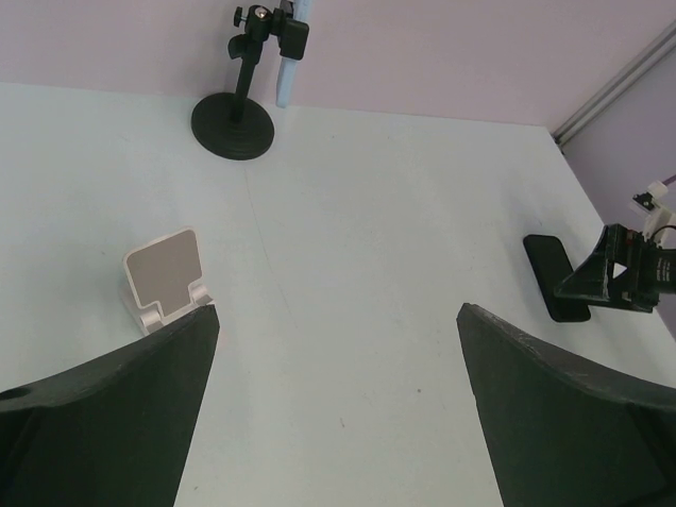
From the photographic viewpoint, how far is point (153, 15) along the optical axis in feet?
1.556

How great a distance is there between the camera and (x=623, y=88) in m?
0.803

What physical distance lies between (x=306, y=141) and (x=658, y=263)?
1.646ft

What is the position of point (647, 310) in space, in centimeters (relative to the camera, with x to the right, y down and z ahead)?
(42.4, 7.8, 55.8)

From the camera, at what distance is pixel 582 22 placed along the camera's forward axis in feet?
2.154

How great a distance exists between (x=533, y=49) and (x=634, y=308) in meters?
0.439

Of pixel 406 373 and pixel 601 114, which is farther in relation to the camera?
pixel 601 114

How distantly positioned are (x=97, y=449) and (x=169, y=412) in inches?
1.27

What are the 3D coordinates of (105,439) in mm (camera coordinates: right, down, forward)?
(-46, 37, 81)

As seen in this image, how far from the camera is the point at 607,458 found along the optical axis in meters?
0.065

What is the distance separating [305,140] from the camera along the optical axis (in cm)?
62.1

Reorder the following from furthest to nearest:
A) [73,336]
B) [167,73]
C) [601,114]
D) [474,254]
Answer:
[601,114] → [474,254] → [167,73] → [73,336]

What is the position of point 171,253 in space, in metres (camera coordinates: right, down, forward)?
(-0.142, 0.000, 0.355)

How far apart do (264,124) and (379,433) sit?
0.431 meters

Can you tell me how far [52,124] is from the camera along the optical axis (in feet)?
1.611

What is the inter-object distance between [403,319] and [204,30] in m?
0.433

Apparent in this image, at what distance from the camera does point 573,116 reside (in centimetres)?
88.1

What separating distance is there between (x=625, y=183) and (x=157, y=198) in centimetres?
86.1

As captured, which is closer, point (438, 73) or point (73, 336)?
point (73, 336)

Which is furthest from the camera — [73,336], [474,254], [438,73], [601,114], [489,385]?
[601,114]

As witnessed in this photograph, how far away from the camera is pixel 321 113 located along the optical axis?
0.662m

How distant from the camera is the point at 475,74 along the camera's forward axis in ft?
2.284

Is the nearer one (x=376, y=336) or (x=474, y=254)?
(x=376, y=336)
